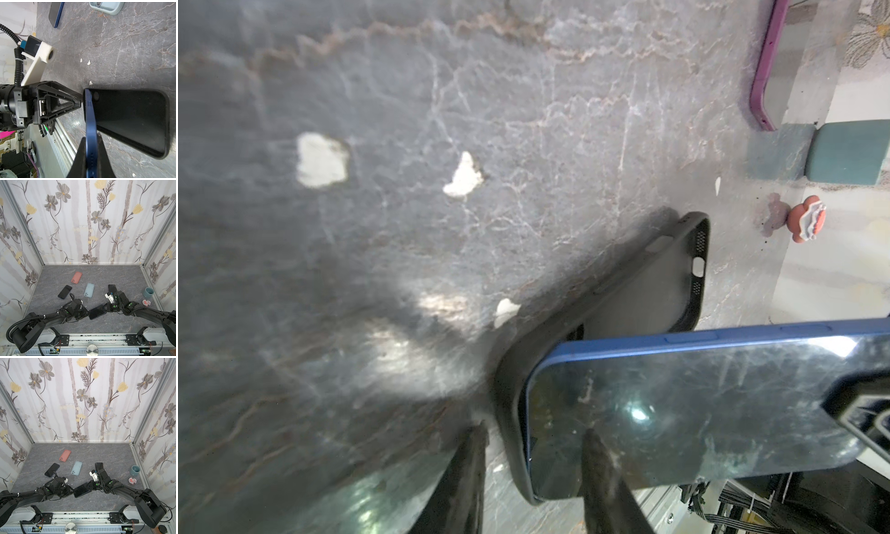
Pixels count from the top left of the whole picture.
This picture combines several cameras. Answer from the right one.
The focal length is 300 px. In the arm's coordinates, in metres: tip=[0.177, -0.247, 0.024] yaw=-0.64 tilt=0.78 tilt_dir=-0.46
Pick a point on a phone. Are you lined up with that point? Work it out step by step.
Phone: pixel (679, 405)
Spot straight below the gripper: (520, 431)
Offset right in the picture ≈ 0.045 m
Offset up in the picture ≈ 0.002 m
Picture right, in the arm's axes = (cos(yaw), sin(yaw)) = (cos(-0.64), sin(-0.64)) = (0.802, -0.597)
Picture up, in the arm's axes = (-sin(yaw), cos(yaw)) = (0.597, 0.802)
Move = offset right * picture right + offset up * picture up = 0.045 * (0.802, -0.597) + 0.002 * (0.597, 0.802) = (0.037, -0.025) m
Target = tip + move = (0.177, -0.247) + (0.037, -0.025) = (0.214, -0.272) m
Distance to move = sqrt(0.037^2 + (-0.025)^2) = 0.045 m
Lined up (within 0.02 m)? 0.045 >= 0.02, so no
